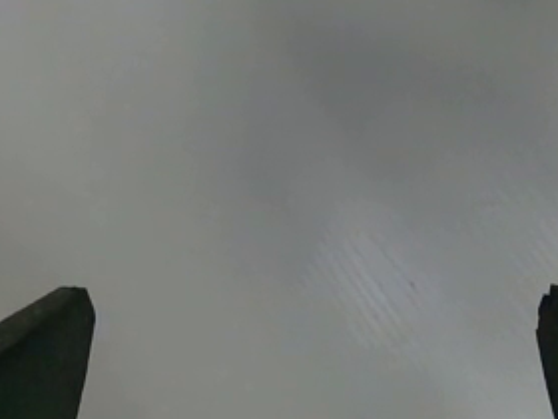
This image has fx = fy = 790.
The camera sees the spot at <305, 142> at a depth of 31.2 centimetres.
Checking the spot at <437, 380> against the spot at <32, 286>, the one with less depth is the spot at <437, 380>.
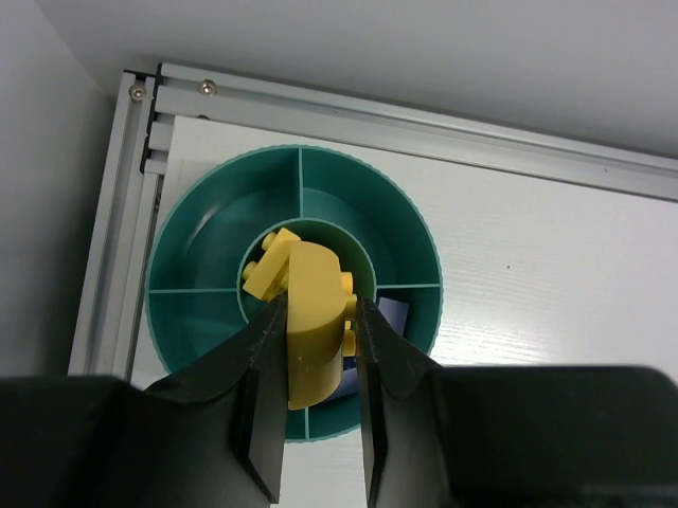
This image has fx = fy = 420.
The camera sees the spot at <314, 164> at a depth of 23.2 centimetres.
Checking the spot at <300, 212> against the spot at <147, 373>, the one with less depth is the spot at <300, 212>.
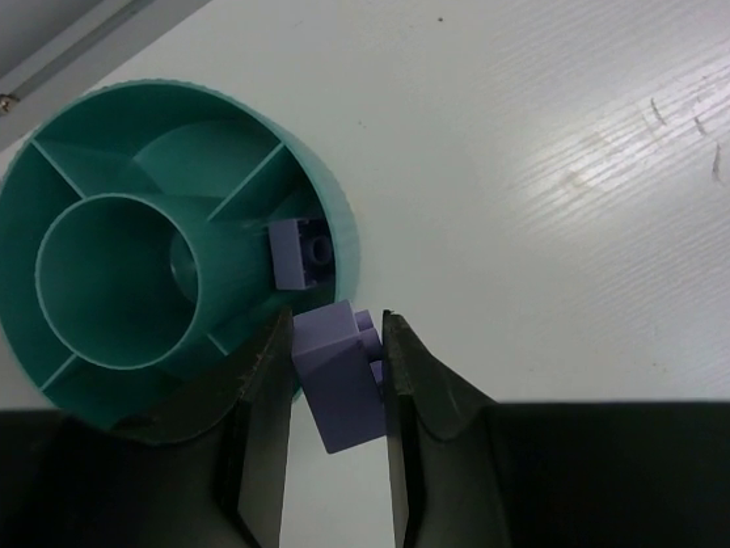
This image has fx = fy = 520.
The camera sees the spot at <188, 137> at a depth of 24.9 centimetres.
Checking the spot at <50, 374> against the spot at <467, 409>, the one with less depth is the spot at <467, 409>.
